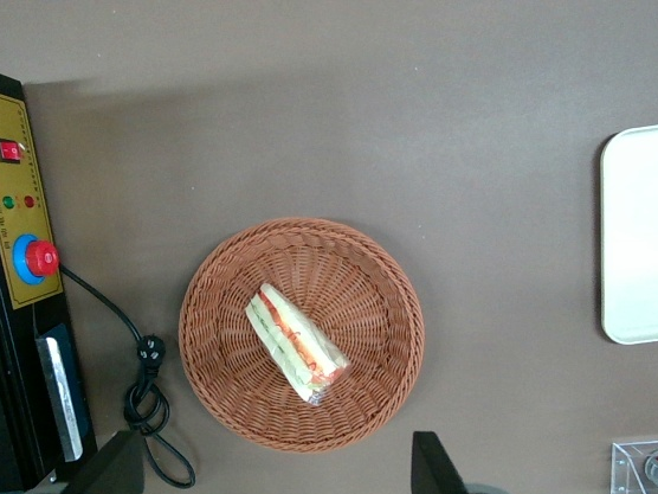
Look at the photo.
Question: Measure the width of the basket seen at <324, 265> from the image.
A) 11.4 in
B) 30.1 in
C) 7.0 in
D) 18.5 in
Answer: A) 11.4 in

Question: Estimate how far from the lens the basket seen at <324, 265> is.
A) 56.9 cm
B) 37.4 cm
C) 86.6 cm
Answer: A) 56.9 cm

